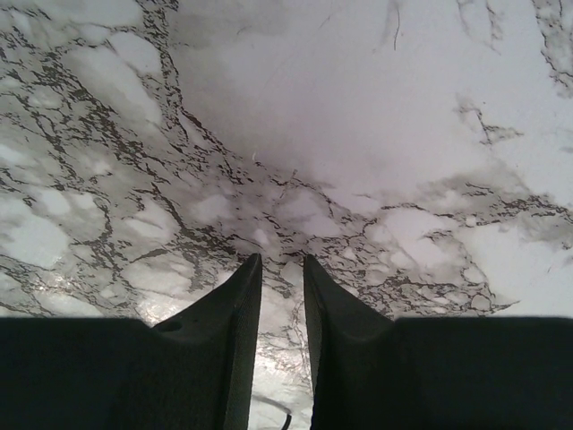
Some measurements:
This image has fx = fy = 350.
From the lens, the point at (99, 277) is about 14 cm away.
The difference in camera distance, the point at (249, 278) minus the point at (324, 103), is -2 cm.
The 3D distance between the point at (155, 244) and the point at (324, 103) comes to 9 cm.
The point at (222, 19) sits 12 cm from the camera.
